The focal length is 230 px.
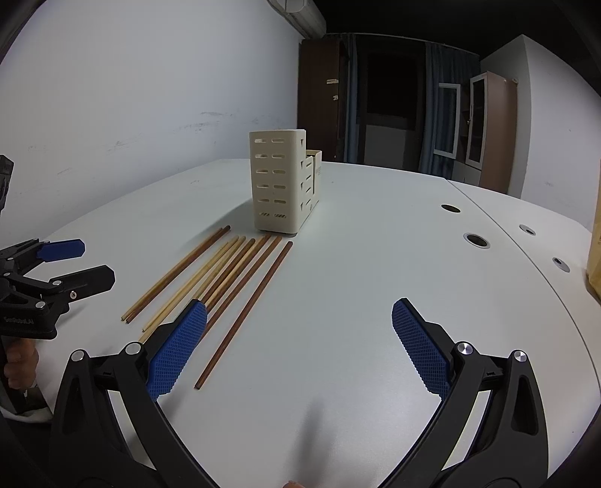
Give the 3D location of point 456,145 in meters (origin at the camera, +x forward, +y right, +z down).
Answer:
(2.171, 1.908, -1.111)

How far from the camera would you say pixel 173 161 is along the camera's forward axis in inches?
35.51

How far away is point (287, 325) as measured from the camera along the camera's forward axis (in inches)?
7.75

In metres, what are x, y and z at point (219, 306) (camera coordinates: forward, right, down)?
(0.217, -0.082, 0.070)

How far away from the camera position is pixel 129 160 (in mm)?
674

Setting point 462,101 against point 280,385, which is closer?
point 280,385

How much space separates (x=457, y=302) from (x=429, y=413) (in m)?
0.149

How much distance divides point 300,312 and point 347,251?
0.466 ft

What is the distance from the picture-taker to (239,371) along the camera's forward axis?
15.0 centimetres

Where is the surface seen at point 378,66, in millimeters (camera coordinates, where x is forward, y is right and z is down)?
(2444, 1102, -2394)

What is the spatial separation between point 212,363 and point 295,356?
0.067m

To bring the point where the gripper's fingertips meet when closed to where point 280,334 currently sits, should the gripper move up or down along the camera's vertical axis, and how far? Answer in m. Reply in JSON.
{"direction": "down", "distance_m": 0.048}

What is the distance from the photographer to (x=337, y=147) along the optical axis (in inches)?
90.60

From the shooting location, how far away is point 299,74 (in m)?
1.990

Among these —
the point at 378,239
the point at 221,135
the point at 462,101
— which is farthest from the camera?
the point at 462,101

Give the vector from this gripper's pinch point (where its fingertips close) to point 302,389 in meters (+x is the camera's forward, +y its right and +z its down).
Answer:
(0.009, 0.001, 0.072)

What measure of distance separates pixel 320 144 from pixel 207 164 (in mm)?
1541

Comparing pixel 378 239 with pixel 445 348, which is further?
pixel 378 239

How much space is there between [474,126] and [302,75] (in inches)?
74.59

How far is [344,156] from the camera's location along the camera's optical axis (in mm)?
2857

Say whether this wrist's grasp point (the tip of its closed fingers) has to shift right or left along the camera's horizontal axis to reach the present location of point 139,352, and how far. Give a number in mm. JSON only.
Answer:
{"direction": "left", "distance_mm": 61}

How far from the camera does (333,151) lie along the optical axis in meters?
2.280

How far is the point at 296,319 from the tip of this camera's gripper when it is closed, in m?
0.086

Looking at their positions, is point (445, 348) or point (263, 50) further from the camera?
point (263, 50)

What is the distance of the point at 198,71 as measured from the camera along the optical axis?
0.852m

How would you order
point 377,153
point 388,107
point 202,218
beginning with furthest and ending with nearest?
point 377,153 → point 388,107 → point 202,218

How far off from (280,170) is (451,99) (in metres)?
3.140
